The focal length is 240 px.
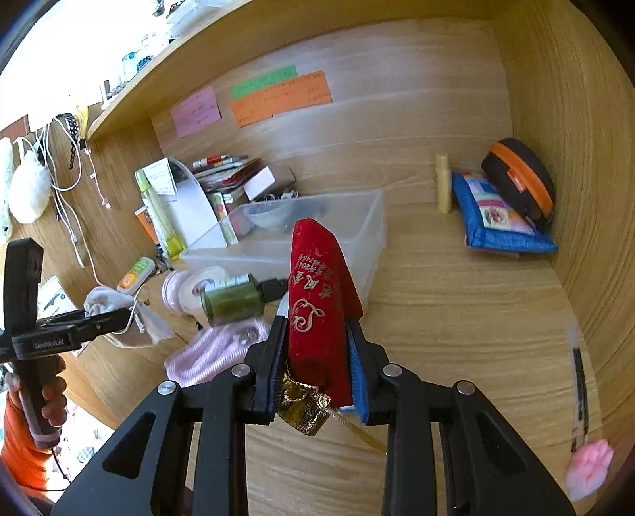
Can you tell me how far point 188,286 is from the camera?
10.53 inches

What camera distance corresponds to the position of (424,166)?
1.245ft

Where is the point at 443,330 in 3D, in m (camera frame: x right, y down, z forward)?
(0.125, 0.064, 0.206)

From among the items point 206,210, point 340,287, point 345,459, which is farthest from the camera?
point 206,210

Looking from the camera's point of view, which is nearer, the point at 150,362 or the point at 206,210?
the point at 150,362

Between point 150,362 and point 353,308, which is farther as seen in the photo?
point 150,362

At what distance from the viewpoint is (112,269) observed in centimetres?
42.2

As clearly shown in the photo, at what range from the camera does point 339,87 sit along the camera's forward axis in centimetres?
34.1

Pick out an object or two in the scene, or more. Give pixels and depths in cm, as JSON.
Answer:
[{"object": "bin", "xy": [349, 224], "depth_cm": 36.4}, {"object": "pink cloth", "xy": [214, 349], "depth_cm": 20.8}, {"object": "grey pouch", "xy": [115, 306], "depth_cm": 17.0}, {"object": "red velvet pouch", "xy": [318, 286], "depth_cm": 10.6}, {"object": "blue pouch", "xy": [496, 222], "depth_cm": 22.5}]

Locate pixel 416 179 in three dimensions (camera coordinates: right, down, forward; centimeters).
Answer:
(18.6, -15.3, 39.9)

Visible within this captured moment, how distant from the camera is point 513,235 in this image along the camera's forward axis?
0.212 meters

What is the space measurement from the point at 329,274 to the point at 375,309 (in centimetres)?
16.3

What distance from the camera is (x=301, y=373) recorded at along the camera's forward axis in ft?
0.292

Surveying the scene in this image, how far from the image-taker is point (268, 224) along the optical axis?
0.435 meters

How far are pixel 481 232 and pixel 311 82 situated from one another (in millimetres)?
364

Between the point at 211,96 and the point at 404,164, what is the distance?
42.4 centimetres

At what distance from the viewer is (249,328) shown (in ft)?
0.723

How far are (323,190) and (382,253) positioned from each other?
0.689ft
